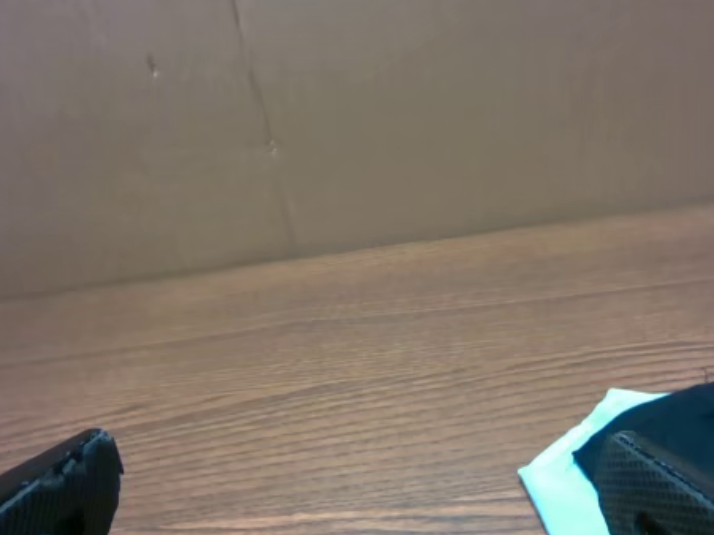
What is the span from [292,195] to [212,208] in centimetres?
9.8

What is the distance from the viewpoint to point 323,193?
0.62 meters

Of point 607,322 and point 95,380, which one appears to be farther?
point 95,380

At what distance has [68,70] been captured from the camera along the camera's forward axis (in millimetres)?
547

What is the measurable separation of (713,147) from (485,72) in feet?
0.95

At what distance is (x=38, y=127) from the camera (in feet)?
1.88

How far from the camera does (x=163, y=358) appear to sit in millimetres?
487

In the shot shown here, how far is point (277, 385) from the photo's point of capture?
42.4 centimetres

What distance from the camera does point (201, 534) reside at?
0.998 feet

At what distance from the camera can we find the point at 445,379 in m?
0.40

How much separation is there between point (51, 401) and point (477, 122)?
513mm

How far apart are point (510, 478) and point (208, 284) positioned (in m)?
0.43

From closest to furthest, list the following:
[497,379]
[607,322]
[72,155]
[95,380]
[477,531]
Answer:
[477,531] → [497,379] → [607,322] → [95,380] → [72,155]

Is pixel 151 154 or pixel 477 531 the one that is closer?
pixel 477 531

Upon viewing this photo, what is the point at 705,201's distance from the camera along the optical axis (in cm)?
61.8

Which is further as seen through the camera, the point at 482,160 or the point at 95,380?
the point at 482,160

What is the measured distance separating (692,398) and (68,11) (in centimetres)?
64.5

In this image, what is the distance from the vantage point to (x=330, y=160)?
601mm

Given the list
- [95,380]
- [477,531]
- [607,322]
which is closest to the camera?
[477,531]

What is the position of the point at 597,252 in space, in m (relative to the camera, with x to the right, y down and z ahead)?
(0.256, -0.016, 0.543)

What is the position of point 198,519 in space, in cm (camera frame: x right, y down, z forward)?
(-9.7, 15.6, 31.4)

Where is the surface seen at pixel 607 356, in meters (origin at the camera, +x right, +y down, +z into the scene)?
(0.192, 0.068, 0.391)

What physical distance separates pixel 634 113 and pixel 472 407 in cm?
41.8
